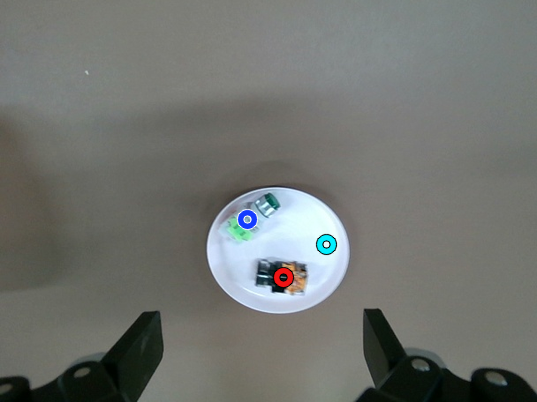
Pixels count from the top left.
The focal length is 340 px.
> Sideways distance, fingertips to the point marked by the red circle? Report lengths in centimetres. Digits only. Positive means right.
+1.1
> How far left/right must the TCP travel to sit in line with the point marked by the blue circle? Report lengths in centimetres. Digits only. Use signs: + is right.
-3.2
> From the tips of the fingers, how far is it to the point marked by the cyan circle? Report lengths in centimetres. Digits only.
30.1
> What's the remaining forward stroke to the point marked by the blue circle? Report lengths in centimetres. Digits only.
25.8
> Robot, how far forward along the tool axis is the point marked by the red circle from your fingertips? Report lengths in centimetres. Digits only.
27.3
